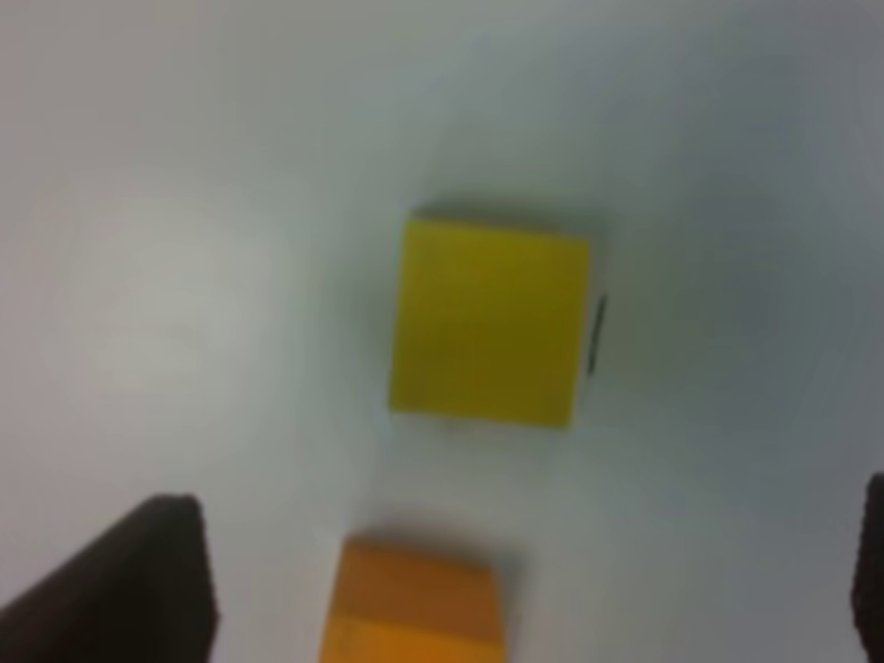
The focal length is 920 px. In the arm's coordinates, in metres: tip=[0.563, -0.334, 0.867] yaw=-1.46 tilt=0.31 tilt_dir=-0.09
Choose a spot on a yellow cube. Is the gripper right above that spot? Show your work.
Yellow cube: at (491, 323)
Where the gripper would land: (486, 416)
Gap right in the picture ≈ 0.001 m
Gap up in the picture ≈ 0.020 m
Picture right, in the arm's axes = (cos(yaw), sin(yaw)) = (cos(-1.46), sin(-1.46)) = (0.111, -0.994)
Picture up, in the arm's axes = (-sin(yaw), cos(yaw)) = (0.994, 0.111)
Move = gap right * picture right + gap up * picture up = 0.001 * (0.111, -0.994) + 0.020 * (0.994, 0.111) = (0.020, 0.001) m
Target = tip + move = (0.563, -0.334) + (0.020, 0.001) = (0.583, -0.333) m
Length of the move = sqrt(0.020^2 + 0.001^2) = 0.02002 m
Lined up (within 0.02 m)? 0.02002 >= 0.02, so no
